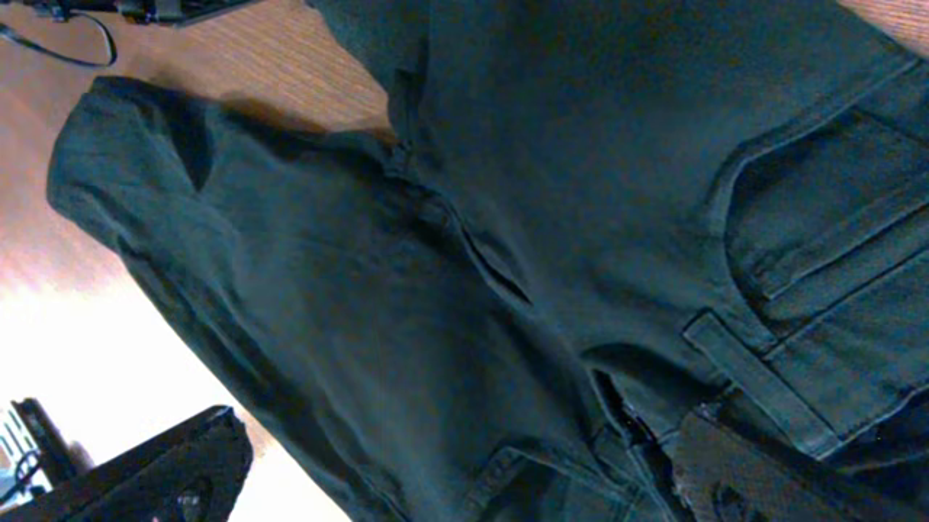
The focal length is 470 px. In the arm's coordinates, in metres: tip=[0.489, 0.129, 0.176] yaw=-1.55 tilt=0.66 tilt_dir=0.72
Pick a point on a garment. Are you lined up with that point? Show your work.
Garment: pixel (678, 187)
Spot straight below the gripper: (604, 347)
Offset right in the image ~ 0.036 m
Offset up in the image ~ 0.076 m
Image right, in the arm's axes = (cos(yaw), sin(yaw)) = (cos(-1.55), sin(-1.55)) = (0.021, -1.000)
Image up, in the arm's axes = (-sin(yaw), cos(yaw)) = (1.000, 0.021)
Move = offset right * image right + offset up * image up = 0.036 * (0.021, -1.000) + 0.076 * (1.000, 0.021) = (0.077, -0.034) m
Target = tip + move = (0.489, 0.129) + (0.077, -0.034) = (0.566, 0.095) m
Distance to move = sqrt(0.077**2 + (-0.034)**2) = 0.084 m
Lined up (within 0.02 m)? 0.084 >= 0.02, so no
